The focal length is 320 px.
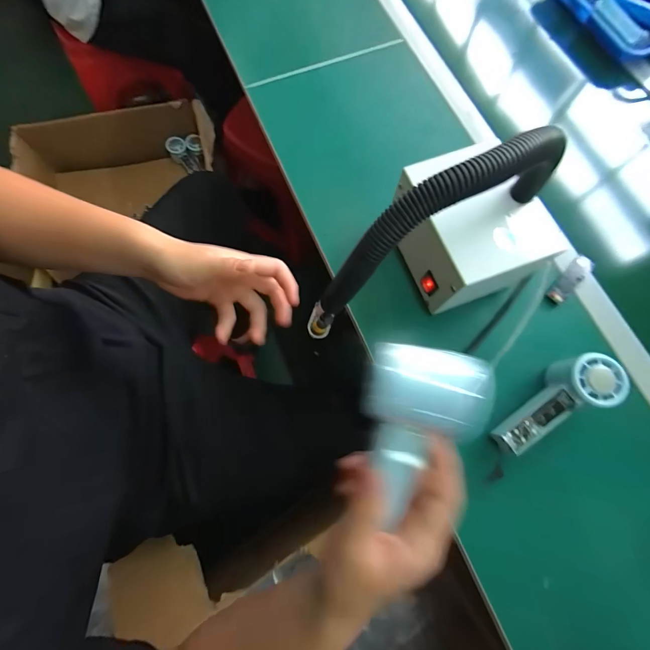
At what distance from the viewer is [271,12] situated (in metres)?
0.730

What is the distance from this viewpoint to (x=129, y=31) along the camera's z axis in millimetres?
876

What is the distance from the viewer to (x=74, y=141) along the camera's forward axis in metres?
0.975

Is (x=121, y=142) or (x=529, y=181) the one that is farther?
(x=121, y=142)

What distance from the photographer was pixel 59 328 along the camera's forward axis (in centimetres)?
33.5

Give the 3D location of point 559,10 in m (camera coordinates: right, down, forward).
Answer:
(0.467, -0.627, 0.636)

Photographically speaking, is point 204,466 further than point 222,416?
No

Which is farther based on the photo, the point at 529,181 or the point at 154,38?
the point at 154,38

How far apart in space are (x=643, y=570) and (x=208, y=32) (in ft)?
4.567

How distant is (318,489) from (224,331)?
12.59 inches

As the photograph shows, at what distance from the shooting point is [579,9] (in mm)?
580

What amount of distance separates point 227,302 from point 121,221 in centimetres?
13.3

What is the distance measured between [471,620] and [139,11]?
1.556m

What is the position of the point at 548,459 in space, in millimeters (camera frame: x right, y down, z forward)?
(377, 227, 537)

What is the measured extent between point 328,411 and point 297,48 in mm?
827

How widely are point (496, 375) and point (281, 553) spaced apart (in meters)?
0.438

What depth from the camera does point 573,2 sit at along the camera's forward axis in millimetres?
586

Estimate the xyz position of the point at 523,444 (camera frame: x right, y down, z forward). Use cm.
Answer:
(22.1, 13.3, 35.5)

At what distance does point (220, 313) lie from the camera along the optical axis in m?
0.371

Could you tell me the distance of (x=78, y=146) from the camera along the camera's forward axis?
3.246ft

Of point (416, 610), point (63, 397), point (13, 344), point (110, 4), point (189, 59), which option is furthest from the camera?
point (189, 59)

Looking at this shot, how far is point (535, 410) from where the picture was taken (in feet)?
1.216

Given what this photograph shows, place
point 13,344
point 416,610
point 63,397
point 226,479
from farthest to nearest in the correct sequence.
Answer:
point 416,610, point 226,479, point 63,397, point 13,344
